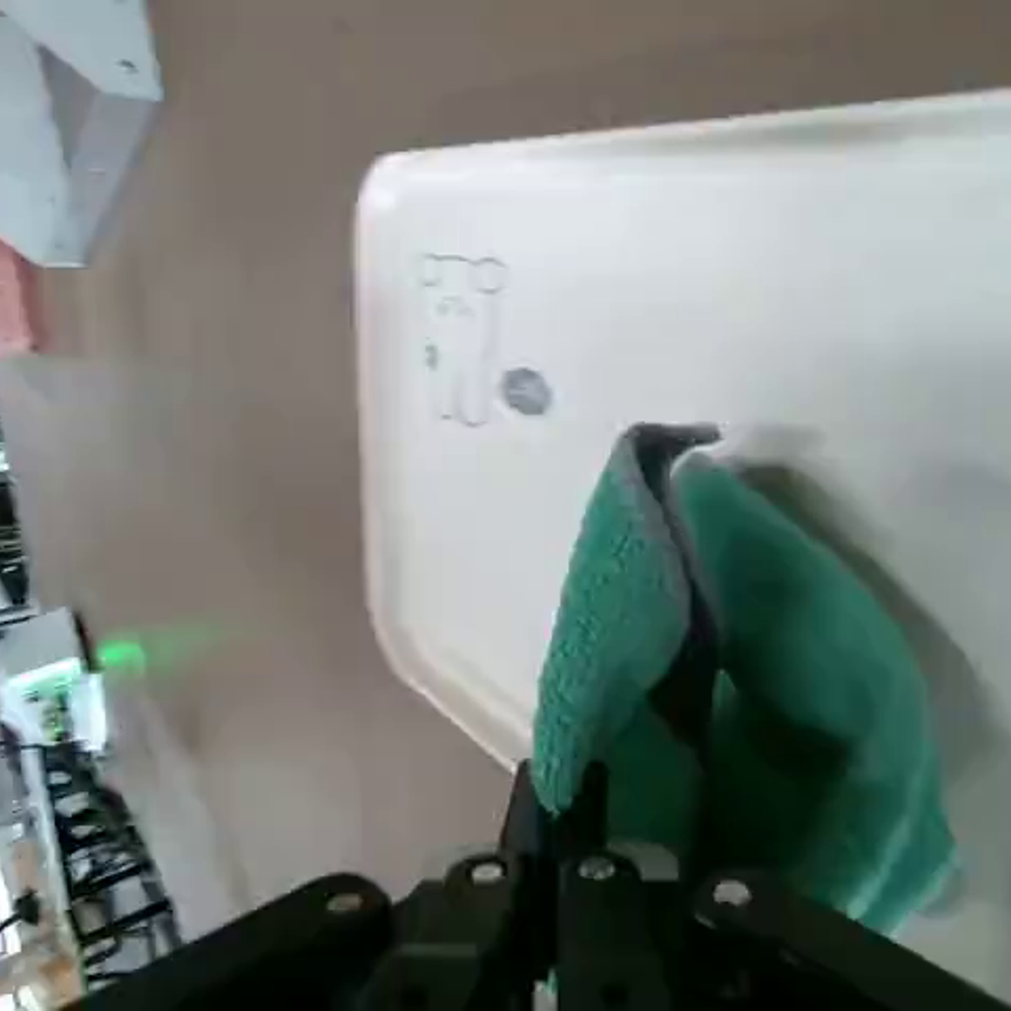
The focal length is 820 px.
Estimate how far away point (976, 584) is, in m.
0.170
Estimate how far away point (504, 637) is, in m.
0.321
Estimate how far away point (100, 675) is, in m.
1.165
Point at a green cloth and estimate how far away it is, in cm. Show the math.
Position in the image: (814, 780)
Endpoints: (697, 870), (823, 546)
Apparent span = √((823 − 697)² + (870 − 546)²) = 348 px
Real span ≈ 7.2 cm
Distance from the camera = focal length × real span ÷ apparent span = 820 × 7.2 ÷ 348 = 17.0 cm
